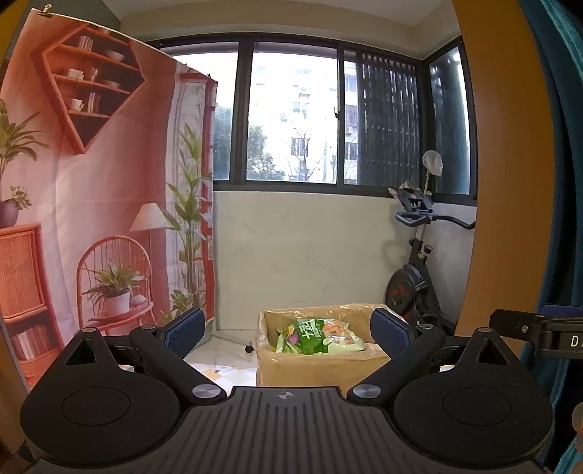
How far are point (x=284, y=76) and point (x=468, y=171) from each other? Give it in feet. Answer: 5.0 ft.
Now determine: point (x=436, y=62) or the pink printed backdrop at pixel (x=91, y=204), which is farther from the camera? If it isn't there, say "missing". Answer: Point (x=436, y=62).
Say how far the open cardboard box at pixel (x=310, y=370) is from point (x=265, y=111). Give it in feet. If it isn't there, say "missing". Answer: 6.3 ft.
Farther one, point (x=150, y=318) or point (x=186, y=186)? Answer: Point (x=186, y=186).
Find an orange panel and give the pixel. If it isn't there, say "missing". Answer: (x=499, y=164)
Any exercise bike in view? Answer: Yes.
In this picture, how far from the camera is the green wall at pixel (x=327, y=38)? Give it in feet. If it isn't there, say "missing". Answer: missing
